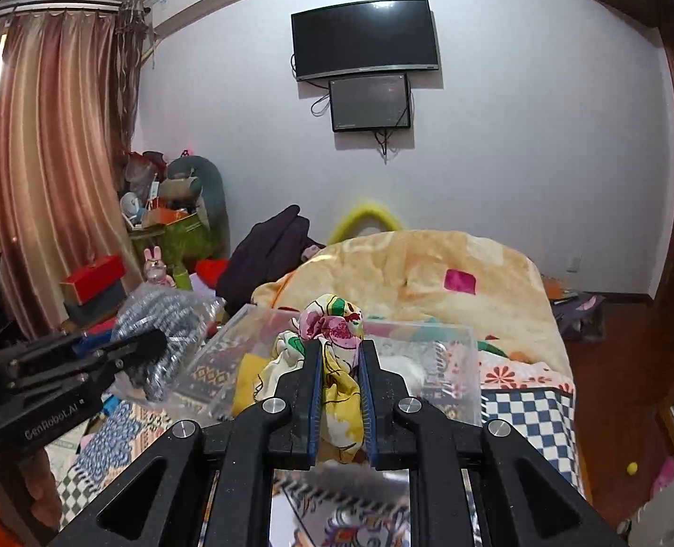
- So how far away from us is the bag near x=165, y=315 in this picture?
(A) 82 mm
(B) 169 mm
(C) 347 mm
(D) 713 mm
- B
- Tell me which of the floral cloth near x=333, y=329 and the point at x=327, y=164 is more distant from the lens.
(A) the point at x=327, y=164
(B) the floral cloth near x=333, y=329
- A
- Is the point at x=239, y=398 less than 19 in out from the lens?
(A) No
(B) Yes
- B
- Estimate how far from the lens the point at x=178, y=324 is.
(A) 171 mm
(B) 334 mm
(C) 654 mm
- A
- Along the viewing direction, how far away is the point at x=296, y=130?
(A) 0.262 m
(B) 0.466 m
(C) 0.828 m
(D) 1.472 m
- D
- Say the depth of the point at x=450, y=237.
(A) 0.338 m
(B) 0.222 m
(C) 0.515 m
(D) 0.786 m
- D
